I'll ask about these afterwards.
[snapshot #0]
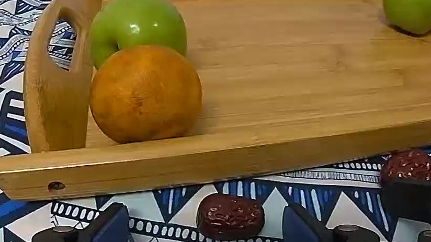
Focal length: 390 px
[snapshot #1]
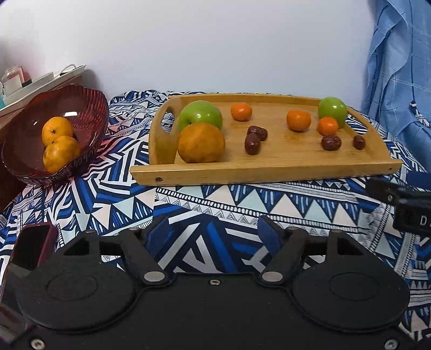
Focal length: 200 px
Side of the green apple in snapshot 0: left.
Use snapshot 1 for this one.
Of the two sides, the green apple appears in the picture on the right.
